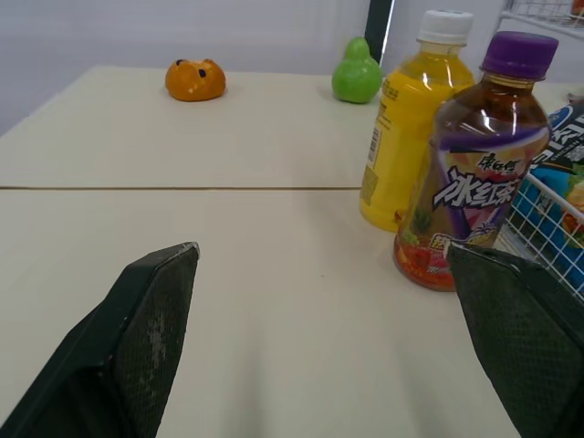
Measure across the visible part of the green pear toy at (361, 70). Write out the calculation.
True span: about 7.6 cm
Endpoints: (346, 102), (370, 52)
Span in pixels = sqrt((370 - 346)^2 + (102 - 52)^2) = 55 px
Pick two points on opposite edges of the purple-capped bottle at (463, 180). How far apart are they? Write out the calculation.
True span: about 15.3 cm
Endpoints: (411, 279), (541, 35)
Span in pixels = sqrt((541 - 411)^2 + (279 - 35)^2) = 276 px
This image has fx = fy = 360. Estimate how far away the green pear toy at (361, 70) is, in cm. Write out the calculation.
Distance = focal length * true span / span in pixels = 360 * 7.6 / 55 = 49.7 cm
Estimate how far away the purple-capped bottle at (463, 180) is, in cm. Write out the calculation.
Distance = focal length * true span / span in pixels = 360 * 15.3 / 276 = 20.0 cm
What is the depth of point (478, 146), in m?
0.182
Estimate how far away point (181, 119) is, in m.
0.452
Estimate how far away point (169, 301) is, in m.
0.079
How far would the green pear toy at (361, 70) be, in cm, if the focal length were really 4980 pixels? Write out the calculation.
Distance = focal length * true span / span in pixels = 4980 * 7.6 / 55 = 688.1 cm
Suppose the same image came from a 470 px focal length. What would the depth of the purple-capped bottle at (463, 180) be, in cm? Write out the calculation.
Distance = focal length * true span / span in pixels = 470 * 15.3 / 276 = 26.1 cm
